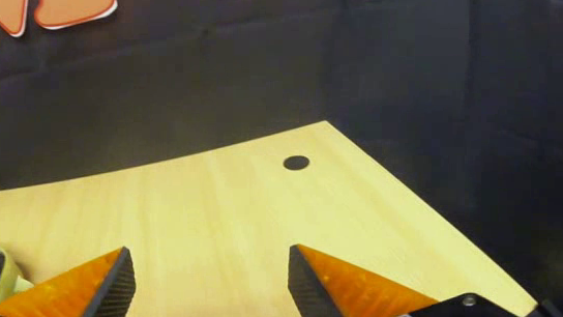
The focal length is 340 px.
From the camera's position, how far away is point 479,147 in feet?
2.213

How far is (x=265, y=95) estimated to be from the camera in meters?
0.693

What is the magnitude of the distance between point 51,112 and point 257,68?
16.91 inches

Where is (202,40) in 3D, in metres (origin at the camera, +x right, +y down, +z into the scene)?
(-0.139, -0.242, 0.560)

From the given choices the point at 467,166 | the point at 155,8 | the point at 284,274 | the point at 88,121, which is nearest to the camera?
the point at 284,274

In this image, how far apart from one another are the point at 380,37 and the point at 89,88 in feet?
2.082

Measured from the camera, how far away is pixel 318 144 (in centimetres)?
72.4

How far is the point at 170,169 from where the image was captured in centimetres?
68.0

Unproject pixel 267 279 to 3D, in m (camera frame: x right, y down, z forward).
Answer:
(-0.010, 0.188, 0.433)

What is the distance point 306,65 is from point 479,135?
0.437m

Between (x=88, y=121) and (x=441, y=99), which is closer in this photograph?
(x=88, y=121)

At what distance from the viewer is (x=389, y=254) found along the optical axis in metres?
0.446

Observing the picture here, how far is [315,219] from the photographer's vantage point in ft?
1.737

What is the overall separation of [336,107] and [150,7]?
19.33 inches

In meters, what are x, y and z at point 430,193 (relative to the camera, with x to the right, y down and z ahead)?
(0.400, 0.116, 0.830)

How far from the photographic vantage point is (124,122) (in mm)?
612

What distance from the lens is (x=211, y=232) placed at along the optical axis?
0.517m

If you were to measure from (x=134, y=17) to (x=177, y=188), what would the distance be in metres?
0.374

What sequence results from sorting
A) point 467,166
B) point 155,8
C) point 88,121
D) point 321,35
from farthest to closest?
point 467,166
point 321,35
point 88,121
point 155,8

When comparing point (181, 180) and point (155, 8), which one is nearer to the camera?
point (155, 8)

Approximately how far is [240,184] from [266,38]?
1.050ft

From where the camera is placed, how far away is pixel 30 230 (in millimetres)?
504
